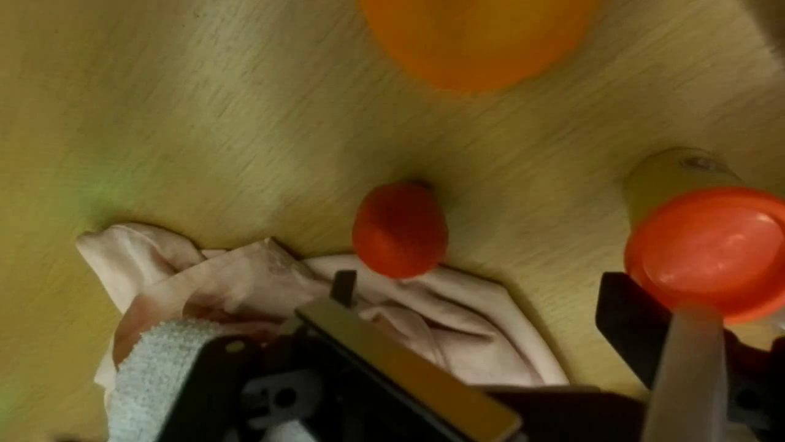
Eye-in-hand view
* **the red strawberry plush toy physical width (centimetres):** 4.2
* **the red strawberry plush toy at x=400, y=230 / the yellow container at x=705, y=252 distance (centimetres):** 10.7
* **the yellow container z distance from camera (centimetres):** 14.6
